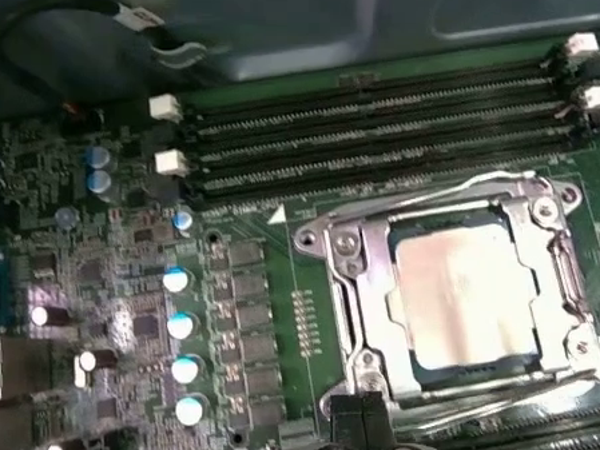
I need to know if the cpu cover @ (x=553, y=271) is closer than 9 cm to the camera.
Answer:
no
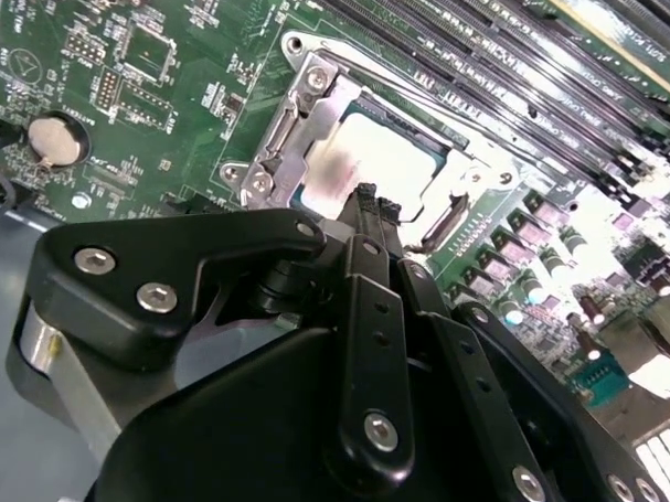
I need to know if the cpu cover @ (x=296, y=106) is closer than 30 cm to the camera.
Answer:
yes
